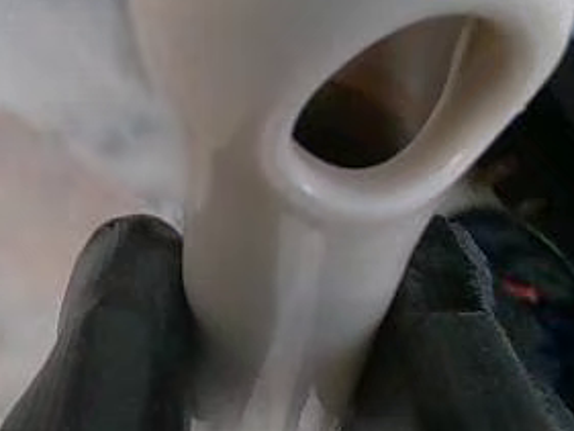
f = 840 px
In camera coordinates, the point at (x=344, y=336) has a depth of 8.2 cm.
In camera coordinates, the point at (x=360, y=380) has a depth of 9.3 cm.
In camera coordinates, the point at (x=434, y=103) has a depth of 6.7 cm.
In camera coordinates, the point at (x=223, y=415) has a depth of 8.6 cm.
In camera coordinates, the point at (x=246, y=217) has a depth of 6.9 cm.
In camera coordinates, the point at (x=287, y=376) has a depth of 8.2 cm.
